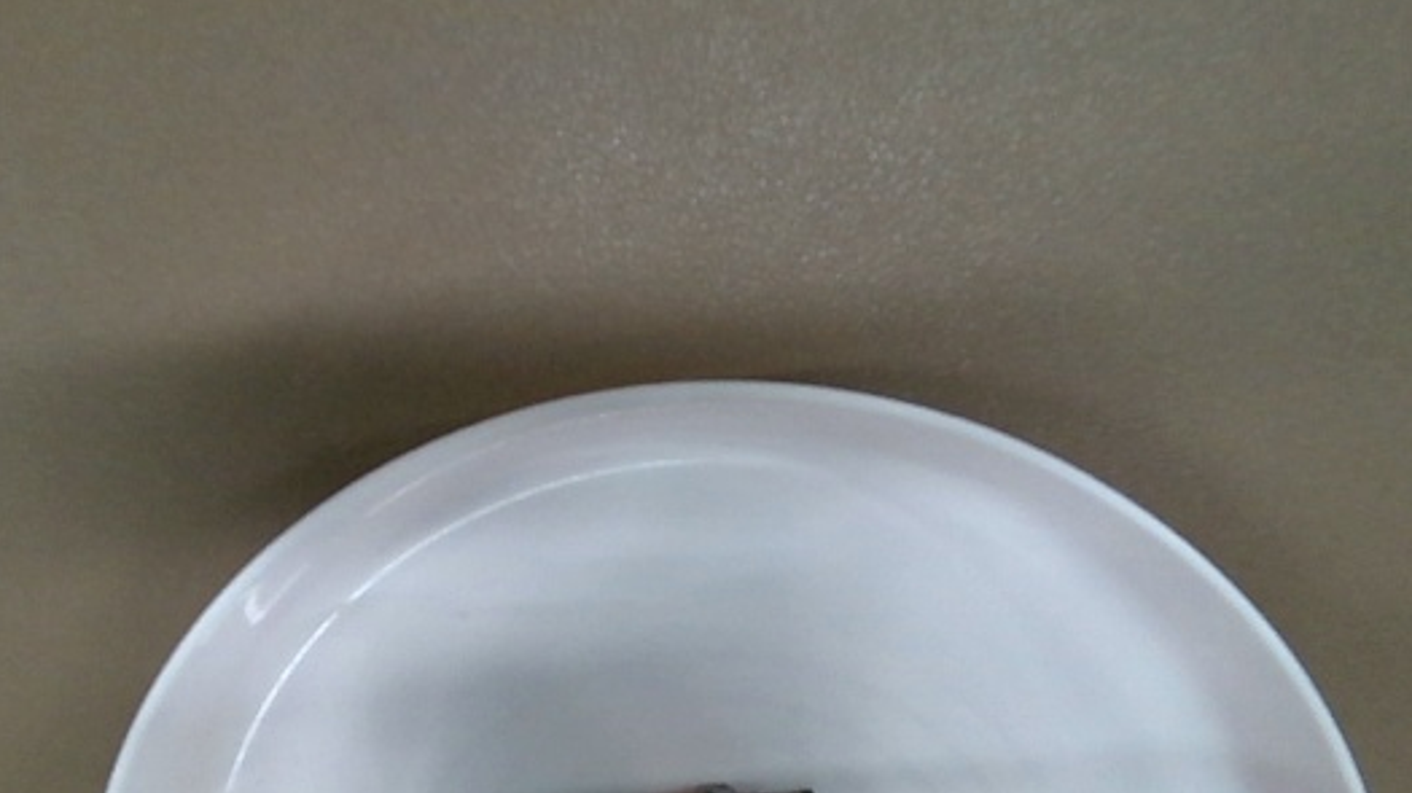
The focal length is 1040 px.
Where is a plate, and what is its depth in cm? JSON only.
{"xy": [601, 600], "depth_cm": 15.1}
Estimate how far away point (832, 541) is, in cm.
14.7
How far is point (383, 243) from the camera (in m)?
0.145
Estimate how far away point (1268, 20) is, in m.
0.133
